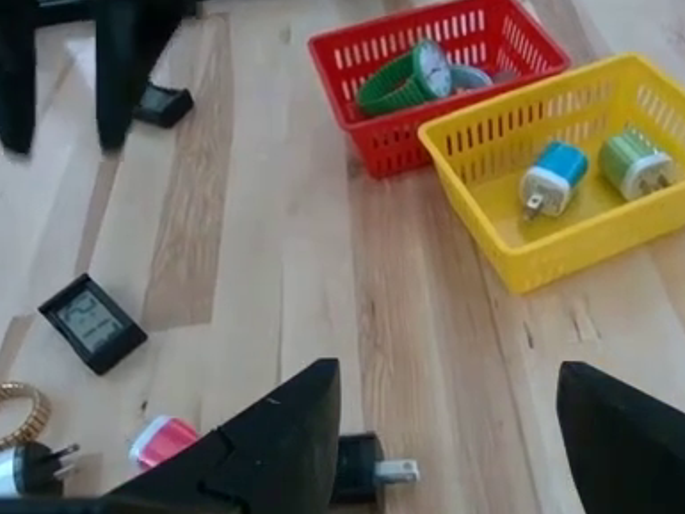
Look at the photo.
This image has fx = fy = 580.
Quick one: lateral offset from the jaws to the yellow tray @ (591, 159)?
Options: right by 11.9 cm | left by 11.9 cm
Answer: right by 11.9 cm
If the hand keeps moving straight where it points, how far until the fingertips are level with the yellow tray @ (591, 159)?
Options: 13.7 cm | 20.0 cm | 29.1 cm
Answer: 29.1 cm
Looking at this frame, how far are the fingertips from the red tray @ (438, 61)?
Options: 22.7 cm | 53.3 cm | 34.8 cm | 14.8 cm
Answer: 34.8 cm
